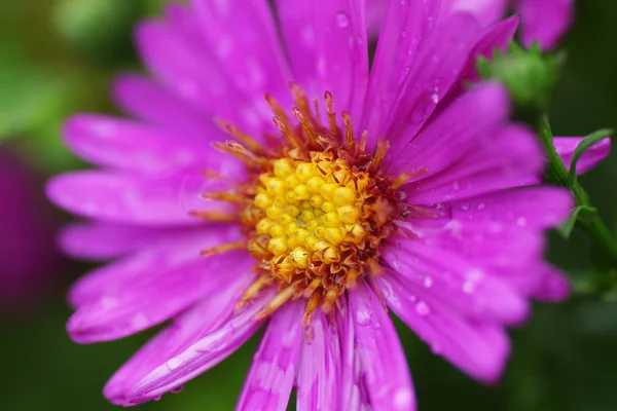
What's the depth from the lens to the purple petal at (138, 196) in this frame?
~6.8 centimeters
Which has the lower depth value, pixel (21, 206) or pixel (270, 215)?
Pixel (270, 215)
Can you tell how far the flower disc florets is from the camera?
~6.3 centimeters
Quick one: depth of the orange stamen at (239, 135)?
~6.5 centimeters
